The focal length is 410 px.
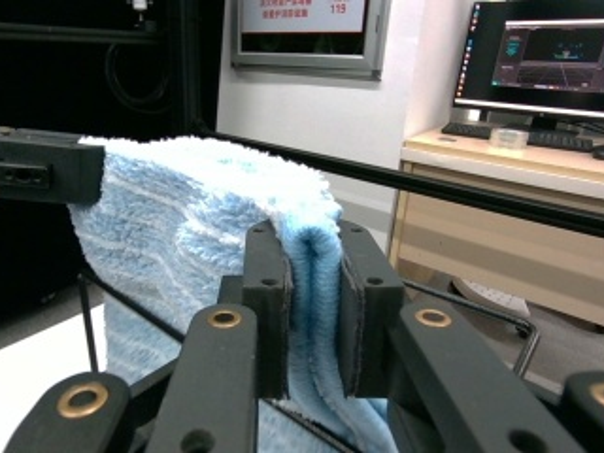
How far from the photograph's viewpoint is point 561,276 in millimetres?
1215

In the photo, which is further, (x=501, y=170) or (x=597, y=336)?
(x=597, y=336)

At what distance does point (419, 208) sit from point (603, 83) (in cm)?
67.1

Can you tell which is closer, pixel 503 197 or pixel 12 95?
pixel 503 197

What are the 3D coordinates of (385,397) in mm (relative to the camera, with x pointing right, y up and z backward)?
(16, -34, -82)

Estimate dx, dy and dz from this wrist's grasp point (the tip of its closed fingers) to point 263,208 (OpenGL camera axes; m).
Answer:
(-0.011, 0.011, -0.001)

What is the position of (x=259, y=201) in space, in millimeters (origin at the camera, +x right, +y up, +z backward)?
(-12, 7, -114)

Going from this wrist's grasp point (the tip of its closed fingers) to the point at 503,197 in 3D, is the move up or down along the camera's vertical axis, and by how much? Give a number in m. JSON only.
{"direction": "up", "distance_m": 0.070}

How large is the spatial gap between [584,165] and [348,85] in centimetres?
70.3

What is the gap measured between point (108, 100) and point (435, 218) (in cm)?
116.4

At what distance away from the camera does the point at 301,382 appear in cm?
9.1

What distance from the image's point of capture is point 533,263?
4.097 feet

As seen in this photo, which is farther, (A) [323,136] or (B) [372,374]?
(A) [323,136]

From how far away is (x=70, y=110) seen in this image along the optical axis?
1.25m

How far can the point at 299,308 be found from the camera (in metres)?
0.09

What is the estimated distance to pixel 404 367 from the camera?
0.230 ft

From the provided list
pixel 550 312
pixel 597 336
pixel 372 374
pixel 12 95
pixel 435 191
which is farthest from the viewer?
pixel 550 312

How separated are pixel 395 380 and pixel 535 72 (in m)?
1.67

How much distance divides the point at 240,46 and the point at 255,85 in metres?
0.16

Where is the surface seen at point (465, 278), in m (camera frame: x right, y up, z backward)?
(0.529, -0.170, -1.383)

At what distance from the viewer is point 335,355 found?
0.09 m

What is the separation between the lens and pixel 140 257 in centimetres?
15.6

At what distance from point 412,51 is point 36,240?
1.37 metres

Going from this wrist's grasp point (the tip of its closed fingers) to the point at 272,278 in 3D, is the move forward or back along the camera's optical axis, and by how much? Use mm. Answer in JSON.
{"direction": "back", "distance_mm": 35}

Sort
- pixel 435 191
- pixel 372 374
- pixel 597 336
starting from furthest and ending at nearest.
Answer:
pixel 597 336 → pixel 435 191 → pixel 372 374

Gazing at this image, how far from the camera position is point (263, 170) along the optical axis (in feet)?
0.46

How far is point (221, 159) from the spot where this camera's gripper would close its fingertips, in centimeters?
5.6
